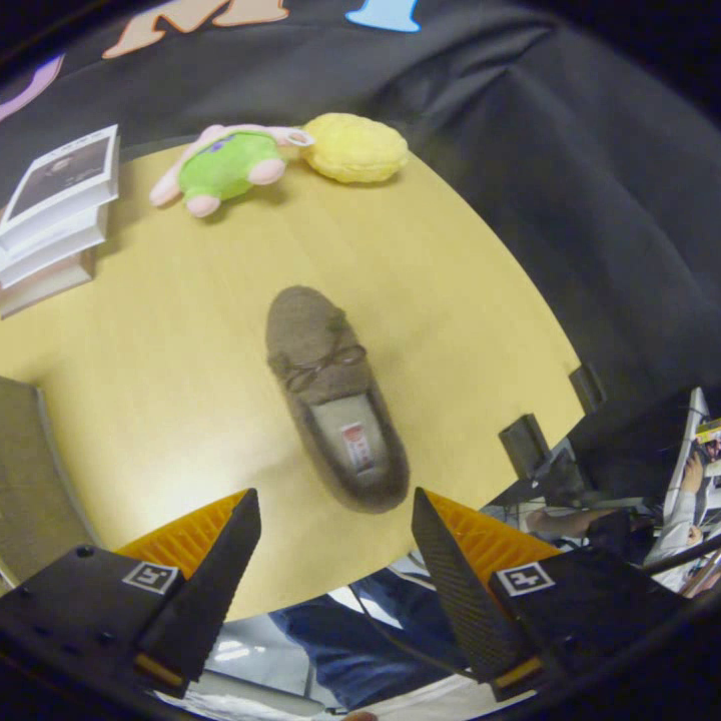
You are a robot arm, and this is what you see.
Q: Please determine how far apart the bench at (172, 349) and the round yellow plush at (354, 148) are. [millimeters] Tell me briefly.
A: It's about 387 mm.
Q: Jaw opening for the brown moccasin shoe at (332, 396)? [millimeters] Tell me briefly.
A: Something like 74 mm.
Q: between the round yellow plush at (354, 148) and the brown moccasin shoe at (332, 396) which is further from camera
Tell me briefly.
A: The round yellow plush is further away.
